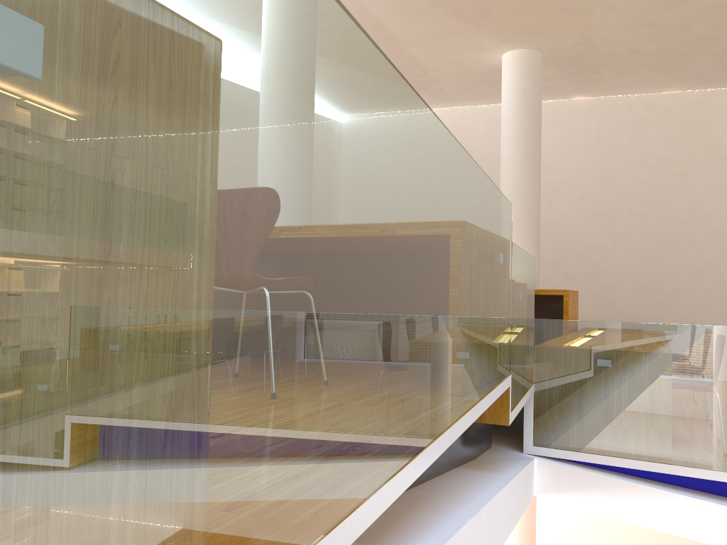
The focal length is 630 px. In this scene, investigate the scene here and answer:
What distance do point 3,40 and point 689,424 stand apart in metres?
3.74

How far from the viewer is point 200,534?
602 millimetres

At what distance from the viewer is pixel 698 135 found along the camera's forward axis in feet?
24.6

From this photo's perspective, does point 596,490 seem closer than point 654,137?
Yes

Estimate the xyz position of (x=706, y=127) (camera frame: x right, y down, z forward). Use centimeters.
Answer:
(407, -172, 747)

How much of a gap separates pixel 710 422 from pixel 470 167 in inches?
94.8

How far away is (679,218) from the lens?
755cm

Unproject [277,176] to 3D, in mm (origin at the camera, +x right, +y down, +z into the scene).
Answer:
(-101, -113, 742)

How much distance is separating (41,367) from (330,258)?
0.50 m

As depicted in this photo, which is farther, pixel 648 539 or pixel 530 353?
pixel 648 539

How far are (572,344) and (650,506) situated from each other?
0.96 metres

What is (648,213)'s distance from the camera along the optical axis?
769cm

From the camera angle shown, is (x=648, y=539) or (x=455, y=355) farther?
(x=648, y=539)

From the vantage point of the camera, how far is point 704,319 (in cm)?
739

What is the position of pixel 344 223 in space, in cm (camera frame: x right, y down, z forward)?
(-3, -7, 94)

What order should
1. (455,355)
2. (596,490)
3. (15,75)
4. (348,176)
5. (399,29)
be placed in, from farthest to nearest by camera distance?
(399,29) > (596,490) > (455,355) > (348,176) > (15,75)

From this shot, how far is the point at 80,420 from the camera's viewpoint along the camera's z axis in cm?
46

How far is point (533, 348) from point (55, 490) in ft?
11.9

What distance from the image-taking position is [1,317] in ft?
1.30

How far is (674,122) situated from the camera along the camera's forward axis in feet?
25.0

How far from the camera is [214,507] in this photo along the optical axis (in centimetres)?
62

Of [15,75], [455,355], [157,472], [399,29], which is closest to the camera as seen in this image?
[15,75]

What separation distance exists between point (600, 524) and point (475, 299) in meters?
7.01
